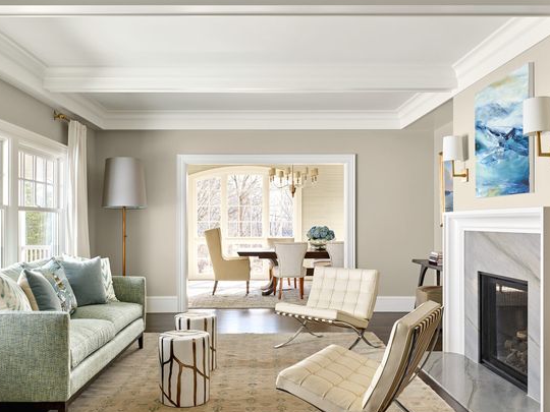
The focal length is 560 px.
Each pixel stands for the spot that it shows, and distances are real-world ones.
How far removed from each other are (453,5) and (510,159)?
4.31 feet

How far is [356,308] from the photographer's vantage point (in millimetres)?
4842

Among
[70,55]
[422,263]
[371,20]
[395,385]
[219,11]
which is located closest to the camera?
[395,385]

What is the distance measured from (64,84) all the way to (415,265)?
15.1 feet

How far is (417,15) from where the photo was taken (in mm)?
3130

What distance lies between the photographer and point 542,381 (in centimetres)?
327

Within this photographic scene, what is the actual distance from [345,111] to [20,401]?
4.93 m

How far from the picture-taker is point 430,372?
4184 millimetres

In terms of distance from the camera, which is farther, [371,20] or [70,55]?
[70,55]

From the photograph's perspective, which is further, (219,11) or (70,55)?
(70,55)

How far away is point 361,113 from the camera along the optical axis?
6827 mm

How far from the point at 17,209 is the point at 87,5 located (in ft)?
8.31

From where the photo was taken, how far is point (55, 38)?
158 inches

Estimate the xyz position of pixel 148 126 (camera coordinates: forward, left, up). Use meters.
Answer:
(6.75, 1.55, 0.97)

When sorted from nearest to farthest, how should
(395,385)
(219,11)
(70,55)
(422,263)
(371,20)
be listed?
(395,385) → (219,11) → (371,20) → (70,55) → (422,263)

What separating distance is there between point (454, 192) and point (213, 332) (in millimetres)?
2419

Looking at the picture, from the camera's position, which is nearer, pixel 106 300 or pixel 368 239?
pixel 106 300

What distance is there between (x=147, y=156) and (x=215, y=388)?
3.85 meters

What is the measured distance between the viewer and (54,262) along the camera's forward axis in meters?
4.38

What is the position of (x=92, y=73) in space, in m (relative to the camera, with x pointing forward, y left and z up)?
(4.86, 1.61, 1.17)

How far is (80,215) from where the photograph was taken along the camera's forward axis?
19.6 feet

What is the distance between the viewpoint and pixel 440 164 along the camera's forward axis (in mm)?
6798

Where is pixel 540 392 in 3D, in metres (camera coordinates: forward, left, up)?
(3.39, -1.59, -1.12)
